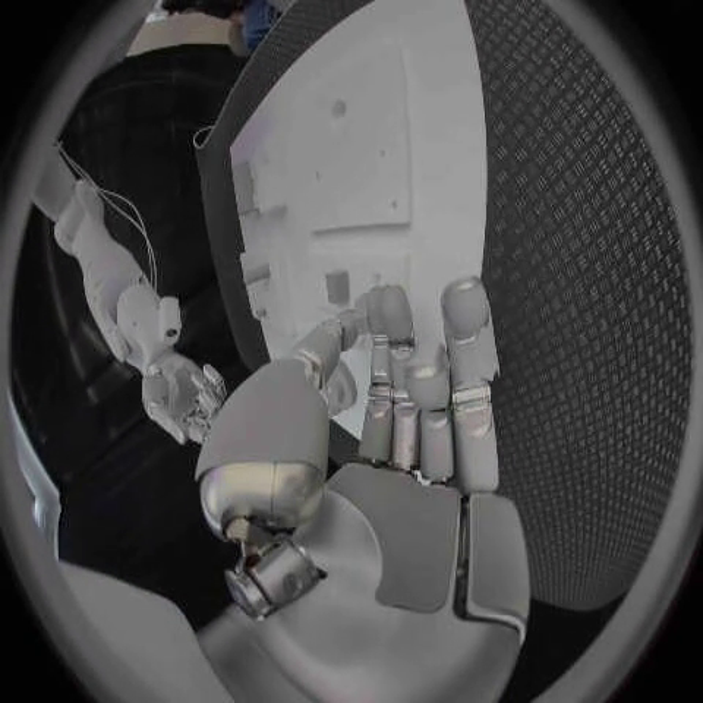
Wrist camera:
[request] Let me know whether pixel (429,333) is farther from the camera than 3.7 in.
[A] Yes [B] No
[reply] [A] Yes
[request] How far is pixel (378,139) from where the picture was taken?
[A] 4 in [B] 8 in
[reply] [A] 4 in
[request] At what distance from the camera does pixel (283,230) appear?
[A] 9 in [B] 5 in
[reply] [A] 9 in
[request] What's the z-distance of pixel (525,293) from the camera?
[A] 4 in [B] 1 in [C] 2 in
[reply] [A] 4 in
